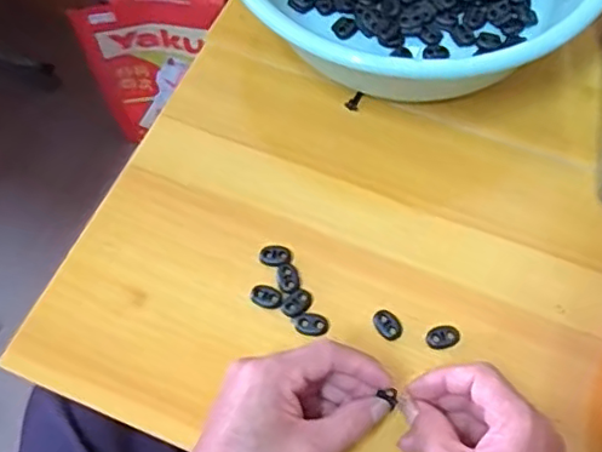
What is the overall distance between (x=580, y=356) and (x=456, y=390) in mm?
114

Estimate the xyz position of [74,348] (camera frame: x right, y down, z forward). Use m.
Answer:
(-0.151, 0.082, 0.466)

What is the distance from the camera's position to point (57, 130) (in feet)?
3.821

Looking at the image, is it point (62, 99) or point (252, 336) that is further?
point (62, 99)

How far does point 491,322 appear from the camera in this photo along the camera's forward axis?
45.1 cm

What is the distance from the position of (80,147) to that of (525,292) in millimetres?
932

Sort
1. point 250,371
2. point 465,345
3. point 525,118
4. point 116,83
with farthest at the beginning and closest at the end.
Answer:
point 116,83 > point 525,118 > point 465,345 > point 250,371

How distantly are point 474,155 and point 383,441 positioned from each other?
24.2 cm

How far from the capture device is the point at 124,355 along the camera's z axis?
467 millimetres

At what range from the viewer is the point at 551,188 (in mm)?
528

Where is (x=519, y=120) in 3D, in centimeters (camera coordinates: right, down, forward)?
(17.6, -8.5, 53.4)

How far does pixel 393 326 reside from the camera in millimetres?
456

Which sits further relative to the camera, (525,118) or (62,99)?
(62,99)

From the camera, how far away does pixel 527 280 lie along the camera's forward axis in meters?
0.457

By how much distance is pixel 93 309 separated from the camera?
47.6 cm

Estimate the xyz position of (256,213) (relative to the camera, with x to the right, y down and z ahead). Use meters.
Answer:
(-0.032, -0.009, 0.500)

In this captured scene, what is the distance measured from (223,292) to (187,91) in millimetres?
188

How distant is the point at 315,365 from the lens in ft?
1.259

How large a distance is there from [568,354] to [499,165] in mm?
166

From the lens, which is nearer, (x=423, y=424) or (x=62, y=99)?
(x=423, y=424)

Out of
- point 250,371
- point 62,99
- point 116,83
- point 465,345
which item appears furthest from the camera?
point 62,99

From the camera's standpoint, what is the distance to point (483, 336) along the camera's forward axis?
17.66 inches
